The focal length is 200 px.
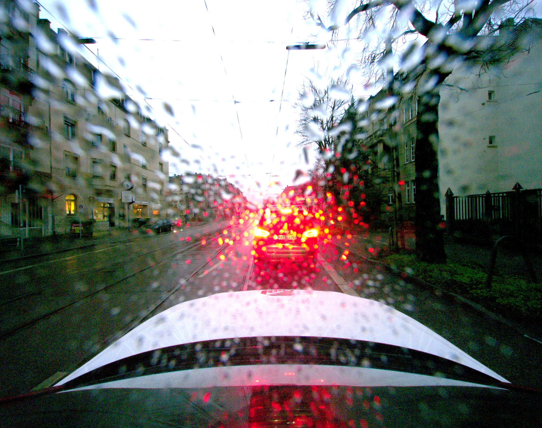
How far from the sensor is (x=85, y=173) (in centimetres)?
2010

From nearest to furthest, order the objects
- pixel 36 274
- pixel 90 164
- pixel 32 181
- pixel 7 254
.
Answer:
pixel 36 274, pixel 7 254, pixel 32 181, pixel 90 164

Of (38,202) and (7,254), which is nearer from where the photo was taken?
(7,254)

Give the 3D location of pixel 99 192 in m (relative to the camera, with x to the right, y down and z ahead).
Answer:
(-18.36, -2.07, 21.22)

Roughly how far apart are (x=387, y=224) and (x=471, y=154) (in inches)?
387

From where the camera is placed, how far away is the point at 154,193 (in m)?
32.8

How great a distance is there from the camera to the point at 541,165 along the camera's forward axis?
1484 centimetres

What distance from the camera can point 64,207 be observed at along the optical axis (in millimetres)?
17953

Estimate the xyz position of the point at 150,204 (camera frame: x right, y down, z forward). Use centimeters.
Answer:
(-1947, -129, 3176)

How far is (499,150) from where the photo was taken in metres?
17.4

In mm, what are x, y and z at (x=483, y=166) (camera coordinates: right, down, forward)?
(17871, -3932, 17319)

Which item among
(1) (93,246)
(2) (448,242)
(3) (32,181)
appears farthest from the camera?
(3) (32,181)

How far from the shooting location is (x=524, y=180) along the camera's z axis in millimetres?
15777

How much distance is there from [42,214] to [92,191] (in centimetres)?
483

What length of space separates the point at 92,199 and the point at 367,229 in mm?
26073

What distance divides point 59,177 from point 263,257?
22.5 metres

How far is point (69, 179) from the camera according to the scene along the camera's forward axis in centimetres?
1843

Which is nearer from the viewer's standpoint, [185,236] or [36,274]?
[36,274]

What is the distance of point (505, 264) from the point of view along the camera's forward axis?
17.2 feet

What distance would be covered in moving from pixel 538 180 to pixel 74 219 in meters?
35.3

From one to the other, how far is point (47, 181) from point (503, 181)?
37944mm

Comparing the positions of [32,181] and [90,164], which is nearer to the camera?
[32,181]

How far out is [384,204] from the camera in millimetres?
21492
